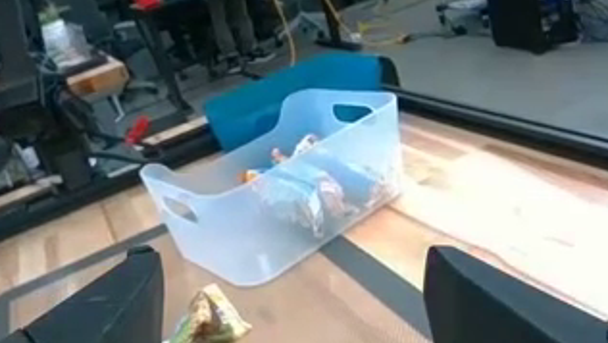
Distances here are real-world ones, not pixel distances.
[INFO] the spot at [126, 45] to the spot at [308, 52] dist: 1.41 meters
[INFO] the spot at [574, 93] to the spot at [335, 155] dist: 2.66 meters
[INFO] the spot at [251, 147] to the spot at [164, 76] dist: 3.98 meters
